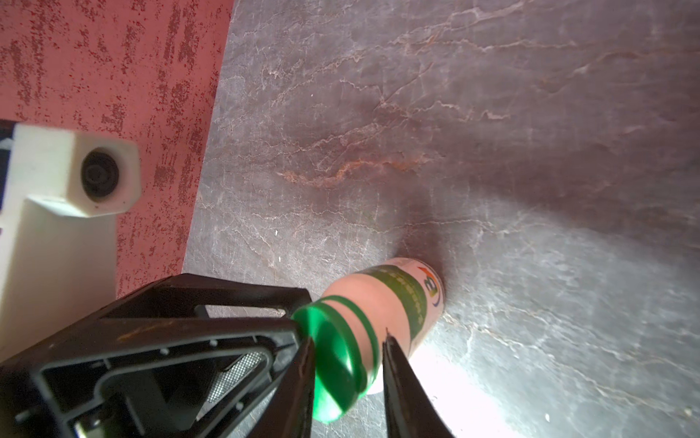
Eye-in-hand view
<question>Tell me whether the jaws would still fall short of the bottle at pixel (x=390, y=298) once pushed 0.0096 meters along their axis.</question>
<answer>yes</answer>
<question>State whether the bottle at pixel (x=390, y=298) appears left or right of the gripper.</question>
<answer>right</answer>
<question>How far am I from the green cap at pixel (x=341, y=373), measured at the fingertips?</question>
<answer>9 millimeters</answer>
